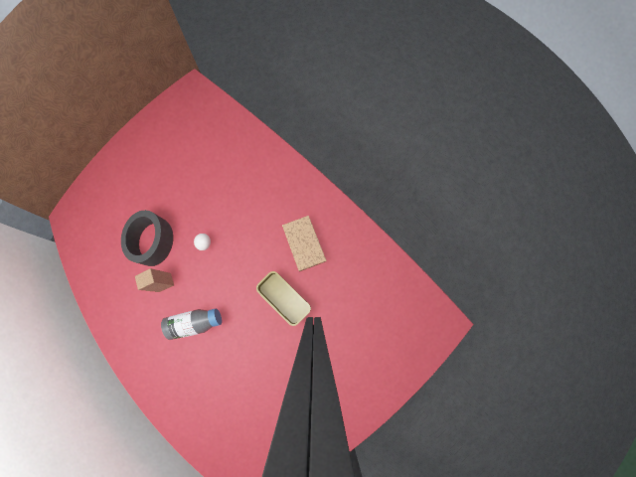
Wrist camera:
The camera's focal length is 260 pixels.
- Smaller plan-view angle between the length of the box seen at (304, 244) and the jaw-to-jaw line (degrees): 72
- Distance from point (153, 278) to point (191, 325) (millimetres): 101
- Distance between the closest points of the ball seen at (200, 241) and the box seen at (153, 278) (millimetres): 77
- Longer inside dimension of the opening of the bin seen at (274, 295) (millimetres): 87
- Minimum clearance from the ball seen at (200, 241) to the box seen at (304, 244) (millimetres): 135
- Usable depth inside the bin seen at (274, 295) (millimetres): 18
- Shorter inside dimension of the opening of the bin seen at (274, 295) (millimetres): 41
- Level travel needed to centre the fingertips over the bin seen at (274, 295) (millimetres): 56
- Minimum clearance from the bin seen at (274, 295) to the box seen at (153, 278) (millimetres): 170
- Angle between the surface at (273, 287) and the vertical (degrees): 90
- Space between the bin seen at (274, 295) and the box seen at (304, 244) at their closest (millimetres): 28
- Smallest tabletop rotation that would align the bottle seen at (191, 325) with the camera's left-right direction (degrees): 17
